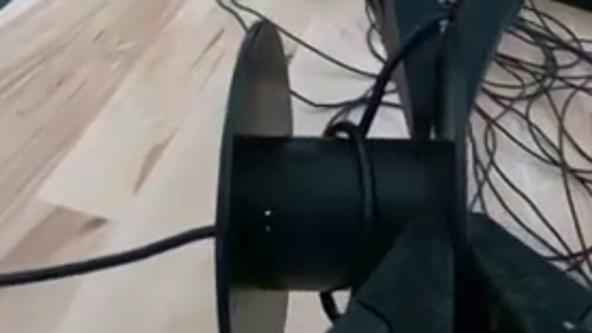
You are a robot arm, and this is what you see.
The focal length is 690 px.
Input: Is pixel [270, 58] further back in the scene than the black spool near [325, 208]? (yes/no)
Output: Yes.
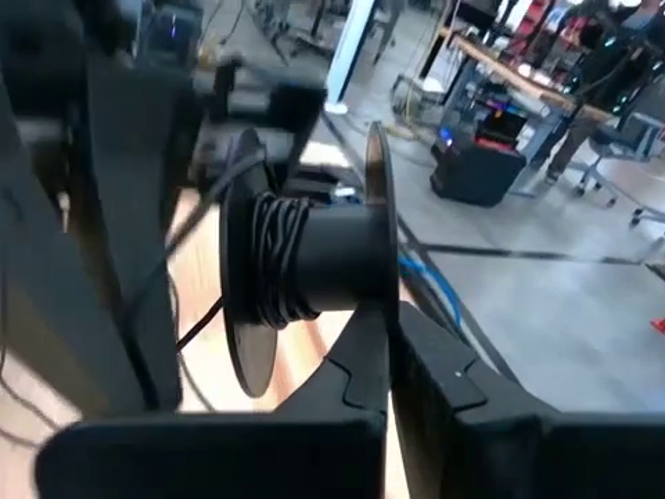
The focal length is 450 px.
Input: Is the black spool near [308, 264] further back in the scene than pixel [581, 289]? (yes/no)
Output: No.
